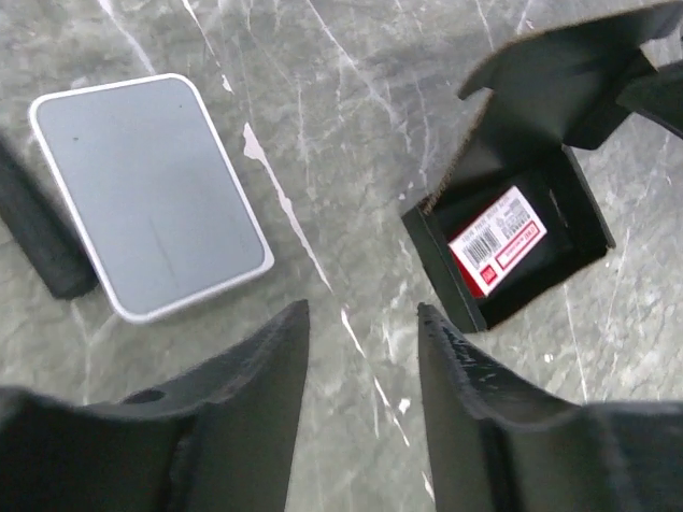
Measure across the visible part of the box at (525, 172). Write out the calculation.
Actual size ≈ 16.2 cm
Edge pixels: (478, 330), (570, 25)
Size in the image = √((570 - 478)² + (330 - 25)²) = 319 px
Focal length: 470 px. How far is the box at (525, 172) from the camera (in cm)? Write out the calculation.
Distance = focal length × actual size / size in the image = 470 × 16.2 / 319 = 23.9 cm
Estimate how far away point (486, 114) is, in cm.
21.1
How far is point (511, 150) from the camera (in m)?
0.271
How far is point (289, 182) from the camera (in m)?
0.256
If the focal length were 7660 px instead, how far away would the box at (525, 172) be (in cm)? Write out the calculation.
Distance = focal length × actual size / size in the image = 7660 × 16.2 / 319 = 389.0 cm
